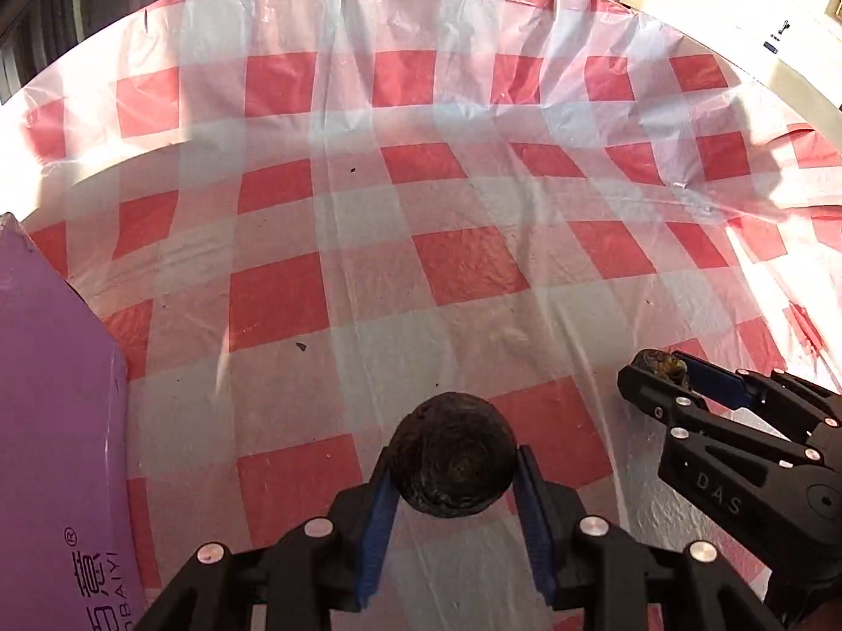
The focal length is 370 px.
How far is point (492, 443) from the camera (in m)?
0.107
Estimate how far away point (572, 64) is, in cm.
27.1
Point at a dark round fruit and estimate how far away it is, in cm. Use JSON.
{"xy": [454, 464], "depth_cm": 10.2}
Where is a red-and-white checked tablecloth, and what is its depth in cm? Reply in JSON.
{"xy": [472, 271], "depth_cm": 21.2}
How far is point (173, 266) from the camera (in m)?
0.184
